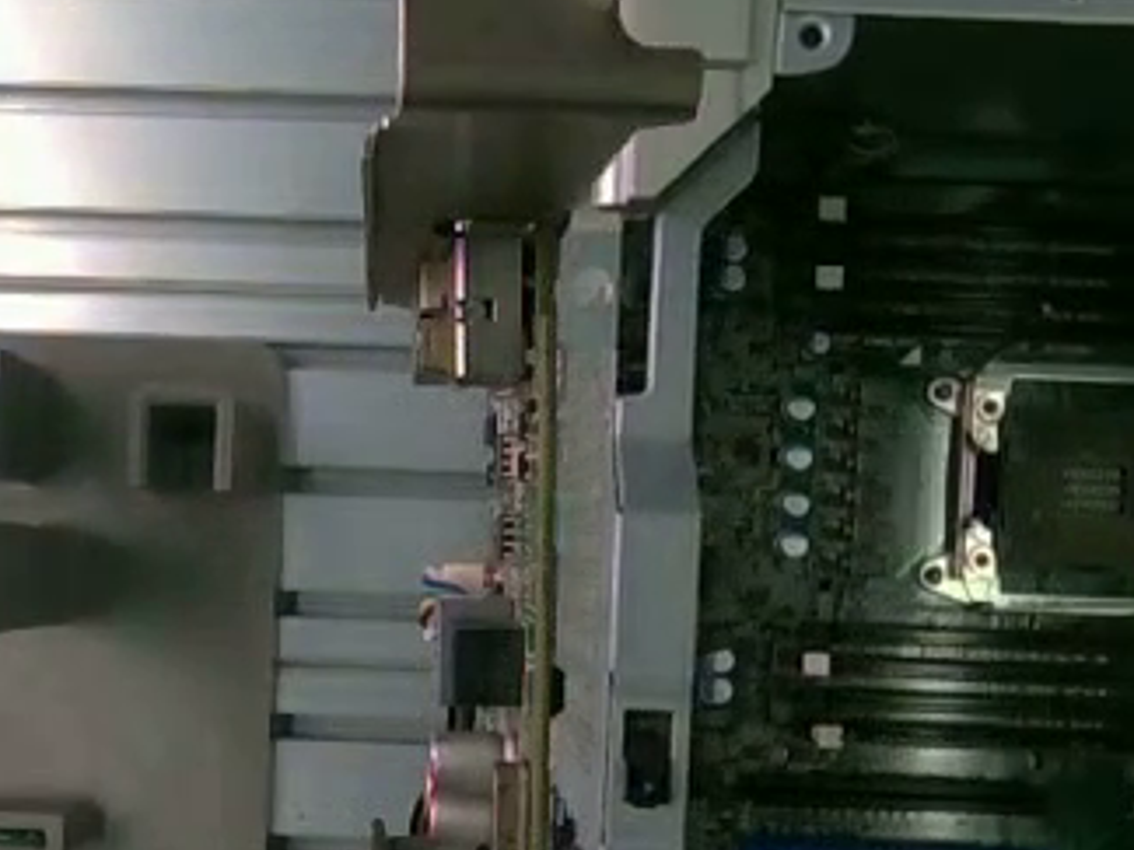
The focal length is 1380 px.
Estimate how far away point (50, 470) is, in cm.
44.1
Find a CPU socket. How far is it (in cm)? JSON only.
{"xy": [1083, 470], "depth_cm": 41.6}
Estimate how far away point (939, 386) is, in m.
0.416
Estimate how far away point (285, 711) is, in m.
0.450
